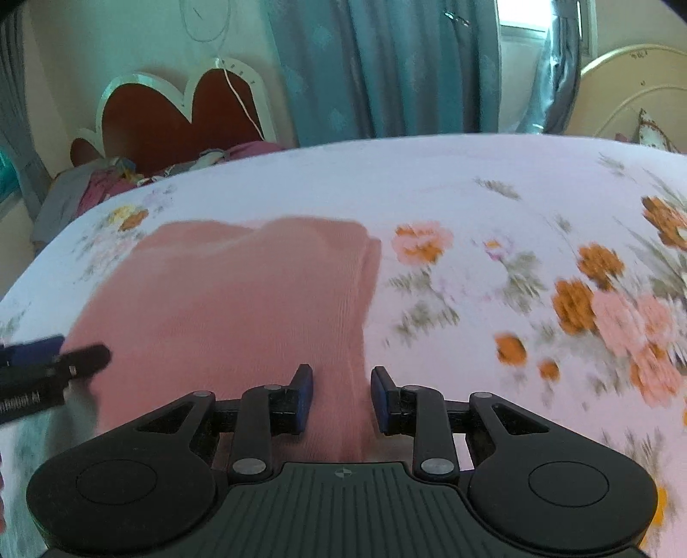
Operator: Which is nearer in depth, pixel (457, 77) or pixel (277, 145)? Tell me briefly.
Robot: Looks like pixel (457, 77).
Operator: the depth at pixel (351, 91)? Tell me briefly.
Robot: The depth is 106 centimeters.
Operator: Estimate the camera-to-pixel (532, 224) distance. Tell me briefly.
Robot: Roughly 25 centimeters from the viewpoint.
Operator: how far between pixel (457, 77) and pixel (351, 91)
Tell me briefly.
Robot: It's about 42 centimeters.
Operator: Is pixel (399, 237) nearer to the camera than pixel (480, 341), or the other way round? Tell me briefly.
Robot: Pixel (480, 341), it seems.
